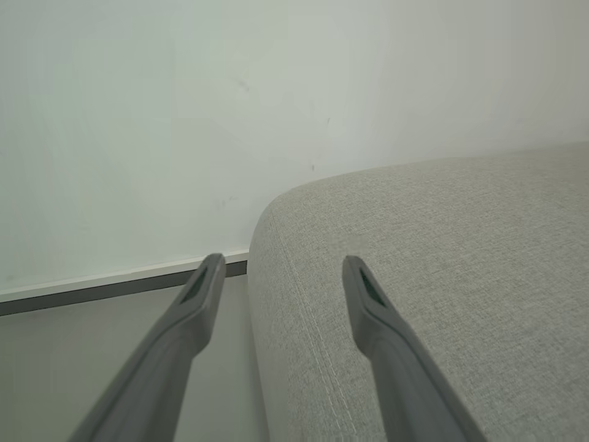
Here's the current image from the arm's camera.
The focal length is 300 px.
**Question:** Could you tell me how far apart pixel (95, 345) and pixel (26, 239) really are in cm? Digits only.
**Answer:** 25.0

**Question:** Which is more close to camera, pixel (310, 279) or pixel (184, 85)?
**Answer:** pixel (310, 279)

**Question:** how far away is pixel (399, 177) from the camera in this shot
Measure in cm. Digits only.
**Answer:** 34.6

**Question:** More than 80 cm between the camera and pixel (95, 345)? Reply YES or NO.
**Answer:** NO

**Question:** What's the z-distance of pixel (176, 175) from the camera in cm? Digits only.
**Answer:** 57.8

